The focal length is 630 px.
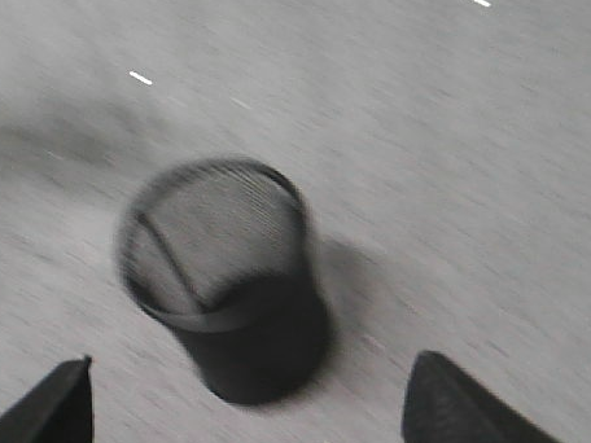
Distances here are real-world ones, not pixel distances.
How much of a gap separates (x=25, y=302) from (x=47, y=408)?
339 mm

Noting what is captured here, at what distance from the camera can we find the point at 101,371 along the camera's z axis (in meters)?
0.36

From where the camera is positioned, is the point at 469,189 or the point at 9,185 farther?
the point at 9,185

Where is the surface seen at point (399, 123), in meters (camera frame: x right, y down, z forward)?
(0.071, -0.066, 0.438)

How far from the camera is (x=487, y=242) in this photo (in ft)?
1.21

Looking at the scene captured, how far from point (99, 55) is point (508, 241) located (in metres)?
0.38

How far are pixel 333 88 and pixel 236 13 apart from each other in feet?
0.46

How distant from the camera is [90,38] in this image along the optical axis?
571 millimetres

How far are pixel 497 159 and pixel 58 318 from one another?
28.9 centimetres

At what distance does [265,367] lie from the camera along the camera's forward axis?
0.30 metres

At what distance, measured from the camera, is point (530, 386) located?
1.034ft

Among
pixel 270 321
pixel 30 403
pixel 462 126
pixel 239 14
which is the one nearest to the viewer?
pixel 30 403

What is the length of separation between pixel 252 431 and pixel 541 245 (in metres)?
0.19

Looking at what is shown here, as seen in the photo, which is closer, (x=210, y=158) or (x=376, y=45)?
(x=210, y=158)

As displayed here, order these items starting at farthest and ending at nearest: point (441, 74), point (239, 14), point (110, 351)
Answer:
point (239, 14)
point (441, 74)
point (110, 351)

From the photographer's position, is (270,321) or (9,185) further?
(9,185)

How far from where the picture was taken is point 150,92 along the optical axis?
50.8 cm

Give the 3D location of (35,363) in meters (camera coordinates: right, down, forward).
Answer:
(-0.155, 0.085, 0.370)

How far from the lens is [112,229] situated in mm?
424

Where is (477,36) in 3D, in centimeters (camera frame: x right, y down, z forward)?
(13.2, -13.5, 47.7)

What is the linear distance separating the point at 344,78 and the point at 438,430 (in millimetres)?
403

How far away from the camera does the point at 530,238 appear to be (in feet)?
1.20

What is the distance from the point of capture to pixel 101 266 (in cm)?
40.6
